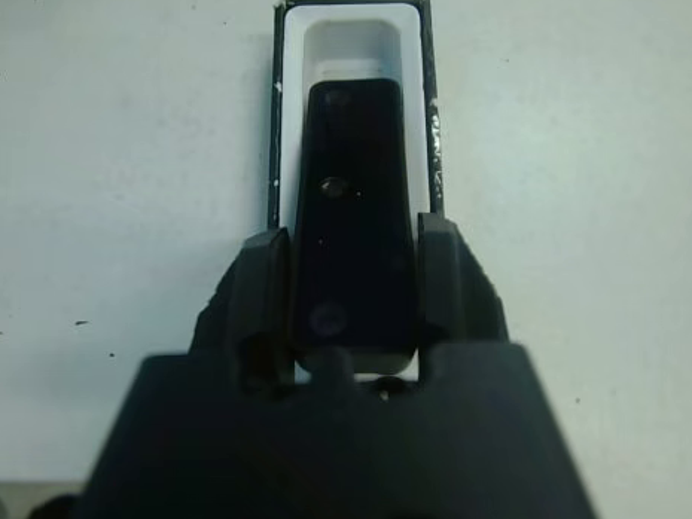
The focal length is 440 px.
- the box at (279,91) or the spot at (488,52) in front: the box at (279,91)
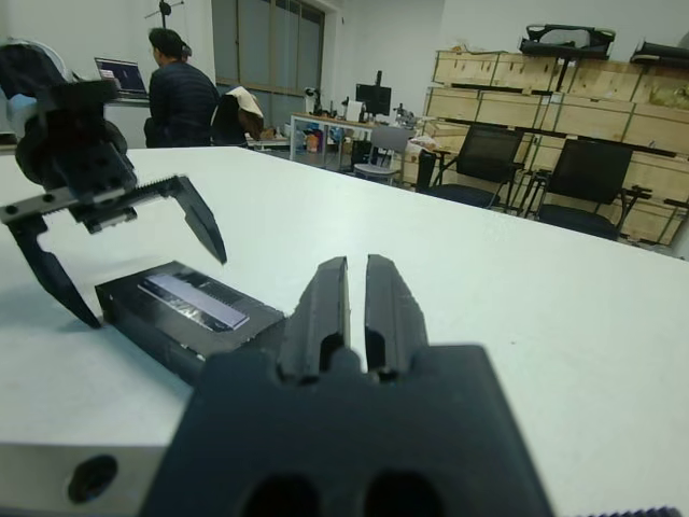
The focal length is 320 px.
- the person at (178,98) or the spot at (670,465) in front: the spot at (670,465)
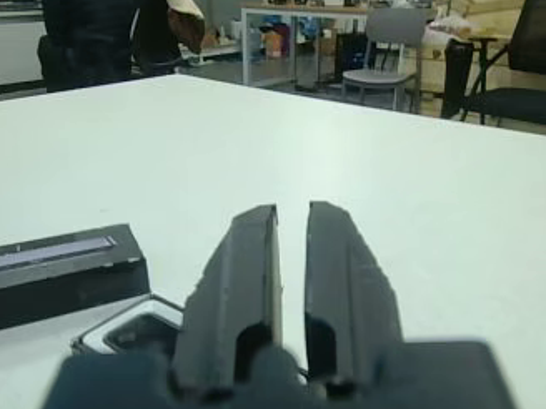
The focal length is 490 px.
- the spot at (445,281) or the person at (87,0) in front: the spot at (445,281)
